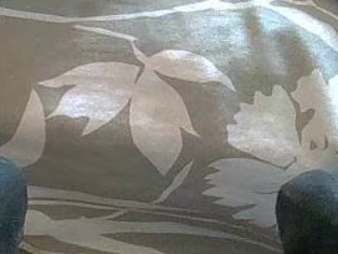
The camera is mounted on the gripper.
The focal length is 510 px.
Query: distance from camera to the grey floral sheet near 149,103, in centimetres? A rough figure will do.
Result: Its depth is about 25 centimetres.
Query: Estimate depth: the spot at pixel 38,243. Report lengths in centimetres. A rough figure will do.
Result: Estimated at 32 centimetres.
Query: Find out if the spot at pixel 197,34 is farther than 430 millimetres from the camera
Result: No.
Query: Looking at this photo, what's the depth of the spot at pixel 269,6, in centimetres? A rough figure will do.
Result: 26 centimetres from the camera.
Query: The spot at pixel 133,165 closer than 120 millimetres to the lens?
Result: No.
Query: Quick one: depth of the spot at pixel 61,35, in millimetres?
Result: Maybe 244 millimetres.
